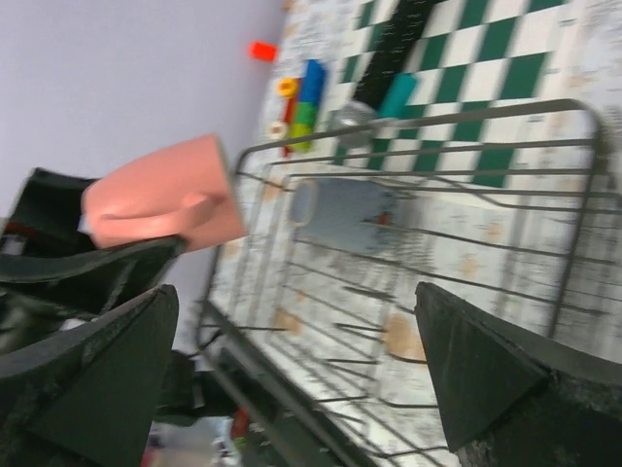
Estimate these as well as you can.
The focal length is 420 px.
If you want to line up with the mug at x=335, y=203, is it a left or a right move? right
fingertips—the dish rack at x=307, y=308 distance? about 38.2 centimetres
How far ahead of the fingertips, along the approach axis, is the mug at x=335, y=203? about 17.2 centimetres
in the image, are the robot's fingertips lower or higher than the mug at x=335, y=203 lower
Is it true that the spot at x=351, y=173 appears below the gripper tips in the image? no
